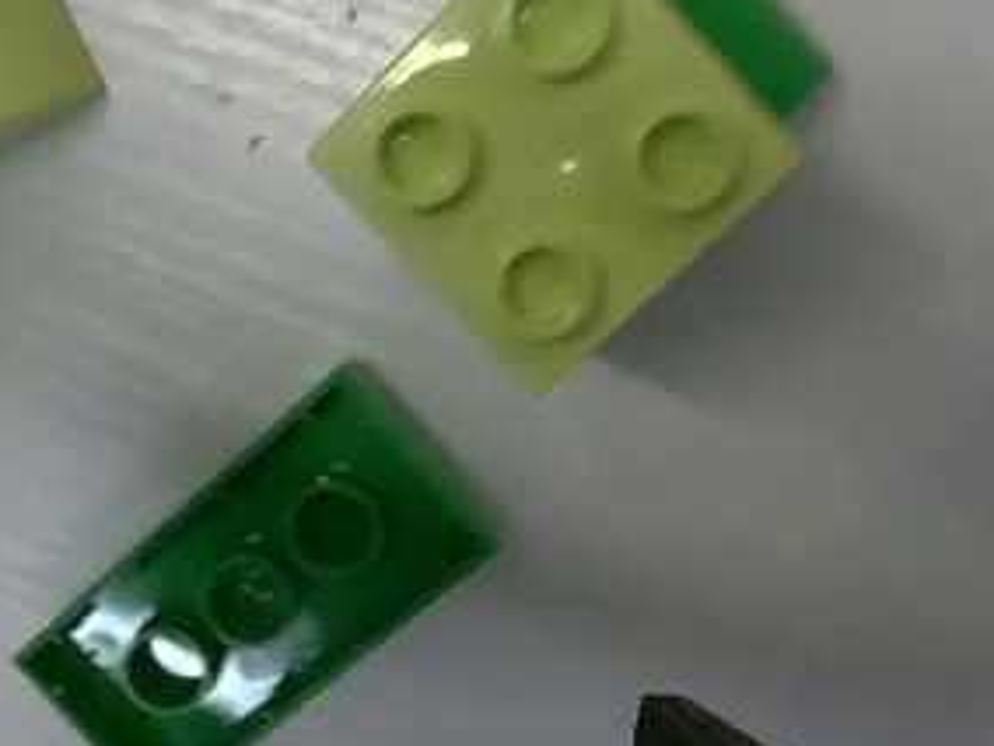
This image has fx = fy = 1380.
**To pass between the dark green lego at [337, 527] and the pale yellow-green lego at [558, 148] without going around either, which side of the dark green lego at [337, 527] should the fingers skim past, left or right?**
right

**Would cropping away the right half of this picture keep the dark green lego at [337, 527] in view?**
yes

**For which would a laser rangefinder at the camera measure a longer light flight time: the dark green lego at [337, 527] or the pale yellow-green lego at [558, 148]?**
the dark green lego

